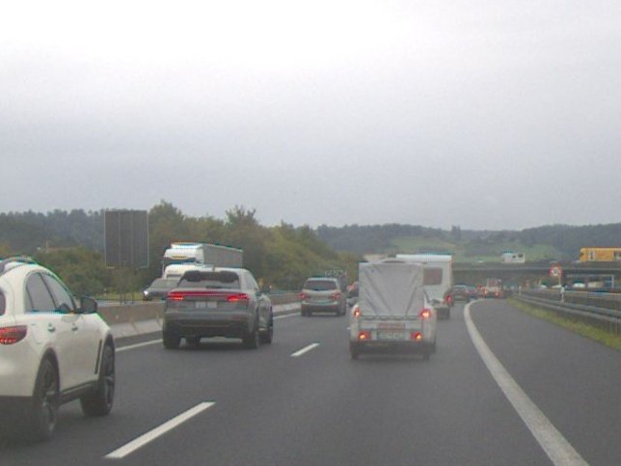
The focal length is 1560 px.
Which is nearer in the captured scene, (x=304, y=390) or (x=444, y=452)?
(x=444, y=452)

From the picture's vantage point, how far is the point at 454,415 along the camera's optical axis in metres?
17.9

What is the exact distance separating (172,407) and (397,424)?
348 cm

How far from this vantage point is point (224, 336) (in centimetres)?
3376

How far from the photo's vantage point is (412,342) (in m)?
29.6

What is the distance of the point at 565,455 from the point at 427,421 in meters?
3.53

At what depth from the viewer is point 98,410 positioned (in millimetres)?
16916

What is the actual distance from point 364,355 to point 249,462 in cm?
1648

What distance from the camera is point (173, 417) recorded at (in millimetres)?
17153

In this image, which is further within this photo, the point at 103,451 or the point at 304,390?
the point at 304,390

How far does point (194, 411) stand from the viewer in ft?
59.1

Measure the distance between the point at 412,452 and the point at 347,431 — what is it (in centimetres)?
210

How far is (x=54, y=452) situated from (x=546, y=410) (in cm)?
689

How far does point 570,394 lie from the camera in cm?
2075

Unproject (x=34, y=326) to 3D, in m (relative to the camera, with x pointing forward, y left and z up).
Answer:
(14.31, 2.47, -0.81)

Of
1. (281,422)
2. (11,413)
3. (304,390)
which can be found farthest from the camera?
(304,390)

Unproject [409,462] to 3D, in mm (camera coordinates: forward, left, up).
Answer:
(13012, -832, -1840)

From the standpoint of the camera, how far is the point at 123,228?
47011 millimetres

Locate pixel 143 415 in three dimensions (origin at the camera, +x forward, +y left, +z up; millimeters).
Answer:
(17225, 1814, -1905)

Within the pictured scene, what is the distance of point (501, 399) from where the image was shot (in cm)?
1977

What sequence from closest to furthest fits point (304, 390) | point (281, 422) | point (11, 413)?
1. point (11, 413)
2. point (281, 422)
3. point (304, 390)

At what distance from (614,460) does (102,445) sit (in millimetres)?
4717

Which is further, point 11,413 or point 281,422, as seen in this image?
point 281,422
